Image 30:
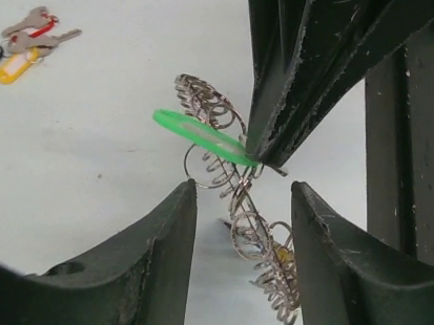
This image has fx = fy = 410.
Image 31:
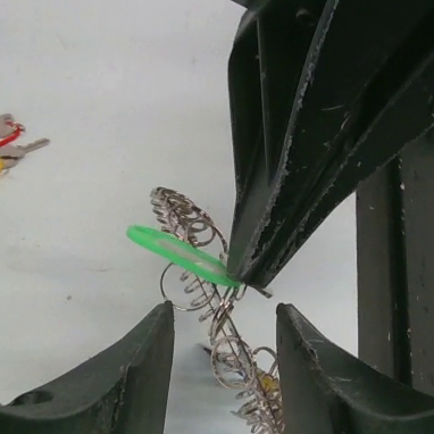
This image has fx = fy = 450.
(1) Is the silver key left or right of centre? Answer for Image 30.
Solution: left
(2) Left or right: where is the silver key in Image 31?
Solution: left
